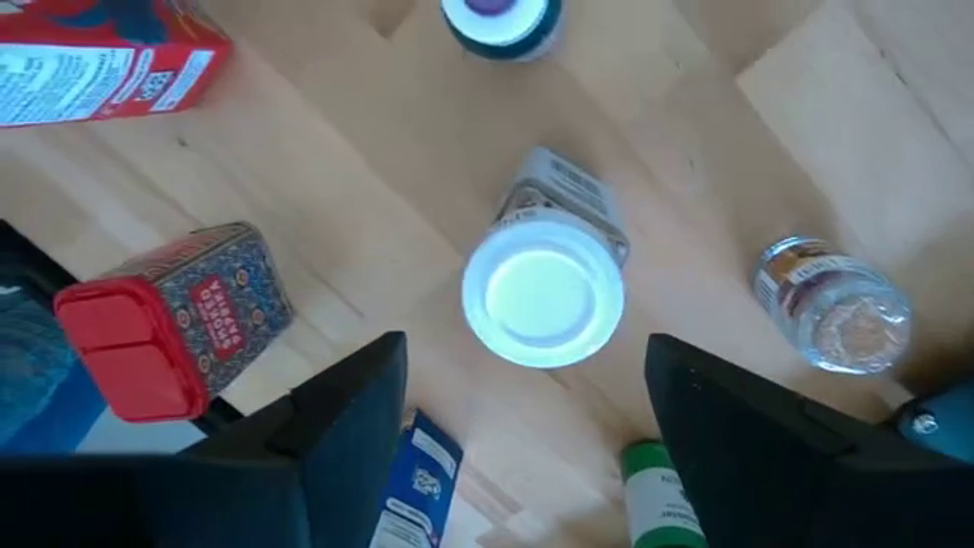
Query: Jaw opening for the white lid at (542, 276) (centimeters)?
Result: 4.4 cm
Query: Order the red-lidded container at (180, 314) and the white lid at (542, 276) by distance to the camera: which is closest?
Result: the white lid
